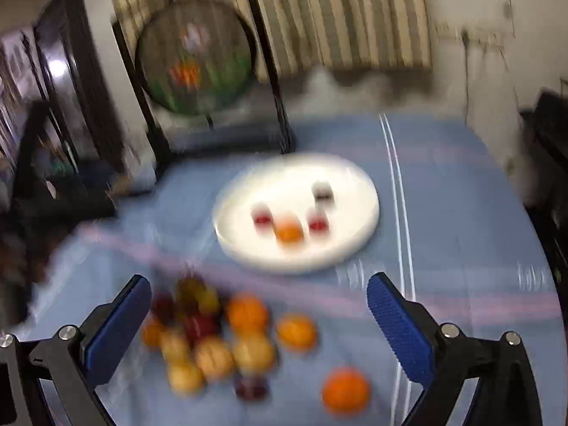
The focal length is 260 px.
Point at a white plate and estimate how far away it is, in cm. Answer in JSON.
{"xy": [281, 183], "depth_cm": 49.1}
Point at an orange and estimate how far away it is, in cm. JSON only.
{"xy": [347, 387], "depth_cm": 17.5}
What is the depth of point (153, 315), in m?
0.304
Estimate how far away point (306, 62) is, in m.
0.990
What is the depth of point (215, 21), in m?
0.432
